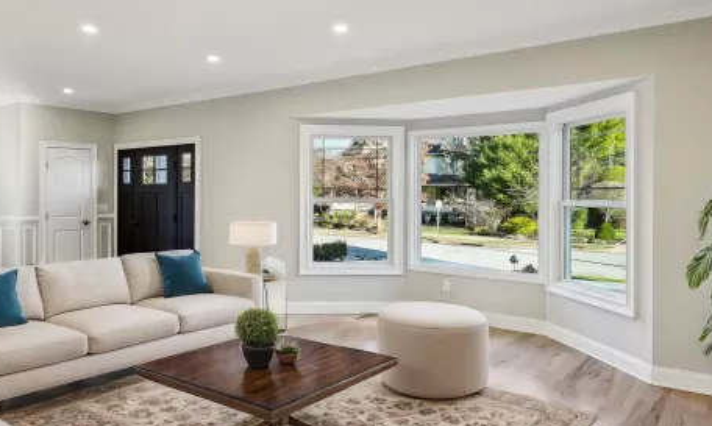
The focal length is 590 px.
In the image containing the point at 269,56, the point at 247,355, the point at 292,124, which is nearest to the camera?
the point at 247,355

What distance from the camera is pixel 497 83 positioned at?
492 centimetres

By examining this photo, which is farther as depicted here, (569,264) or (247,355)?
(569,264)

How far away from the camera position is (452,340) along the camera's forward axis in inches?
149

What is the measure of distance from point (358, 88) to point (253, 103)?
1386 millimetres

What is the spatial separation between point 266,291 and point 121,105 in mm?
4043

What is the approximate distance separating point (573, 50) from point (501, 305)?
2531mm

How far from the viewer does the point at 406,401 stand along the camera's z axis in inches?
148

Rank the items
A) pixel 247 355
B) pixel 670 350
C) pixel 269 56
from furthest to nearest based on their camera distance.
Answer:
pixel 269 56 → pixel 670 350 → pixel 247 355

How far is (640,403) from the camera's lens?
12.8 ft

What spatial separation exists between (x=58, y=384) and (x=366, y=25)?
3.19 m

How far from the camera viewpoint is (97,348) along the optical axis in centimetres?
371

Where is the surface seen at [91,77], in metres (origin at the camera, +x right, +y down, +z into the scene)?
(-2.79, -1.43, 5.99)

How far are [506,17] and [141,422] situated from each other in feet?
11.6

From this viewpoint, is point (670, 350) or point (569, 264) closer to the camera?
point (670, 350)

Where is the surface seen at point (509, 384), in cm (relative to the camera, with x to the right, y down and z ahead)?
(103, 116, 417)

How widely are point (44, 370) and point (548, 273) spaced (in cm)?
420

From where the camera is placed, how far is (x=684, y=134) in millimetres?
4104

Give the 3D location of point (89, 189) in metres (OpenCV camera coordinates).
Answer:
(-3.69, -0.32, 7.93)

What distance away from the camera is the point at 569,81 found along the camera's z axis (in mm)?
4551

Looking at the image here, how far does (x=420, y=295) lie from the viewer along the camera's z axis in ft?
21.0

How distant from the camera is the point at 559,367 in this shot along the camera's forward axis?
4616mm

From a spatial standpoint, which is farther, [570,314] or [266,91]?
[266,91]
